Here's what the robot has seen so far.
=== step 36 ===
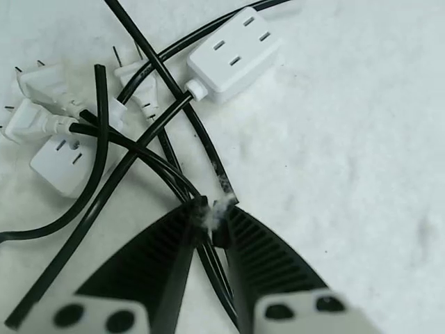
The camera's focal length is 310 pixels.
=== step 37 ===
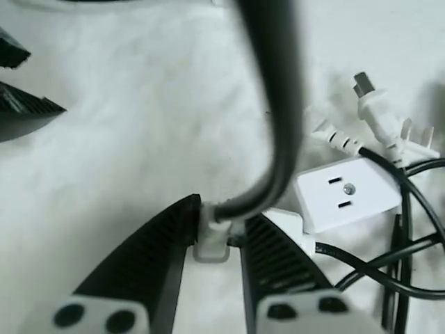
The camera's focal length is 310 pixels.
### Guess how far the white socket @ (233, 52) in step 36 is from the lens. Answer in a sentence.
The z-distance from the camera to the white socket @ (233, 52) in step 36 is 165 mm.

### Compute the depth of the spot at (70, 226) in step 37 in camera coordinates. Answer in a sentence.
The photo places the spot at (70, 226) in step 37 at a depth of 164 mm.

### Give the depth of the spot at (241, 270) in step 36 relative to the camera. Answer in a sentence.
In camera coordinates, the spot at (241, 270) in step 36 has a depth of 94 mm.

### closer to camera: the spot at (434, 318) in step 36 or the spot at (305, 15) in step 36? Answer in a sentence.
Of the spot at (434, 318) in step 36 and the spot at (305, 15) in step 36, the shallower in depth is the spot at (434, 318) in step 36.

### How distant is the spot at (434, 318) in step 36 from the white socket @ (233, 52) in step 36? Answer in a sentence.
The white socket @ (233, 52) in step 36 and the spot at (434, 318) in step 36 sit about 169 mm from each other.

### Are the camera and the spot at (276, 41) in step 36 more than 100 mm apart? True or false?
true

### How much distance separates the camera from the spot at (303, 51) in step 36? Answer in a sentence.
In camera coordinates, the spot at (303, 51) in step 36 has a depth of 187 mm.

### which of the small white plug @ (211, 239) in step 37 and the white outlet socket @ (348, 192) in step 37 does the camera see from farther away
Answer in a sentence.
Comparing how far the small white plug @ (211, 239) in step 37 and the white outlet socket @ (348, 192) in step 37 are from the camera, the farther is the white outlet socket.

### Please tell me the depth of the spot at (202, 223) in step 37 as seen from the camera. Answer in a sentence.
Relative to the camera, the spot at (202, 223) in step 37 sits at a depth of 121 mm.

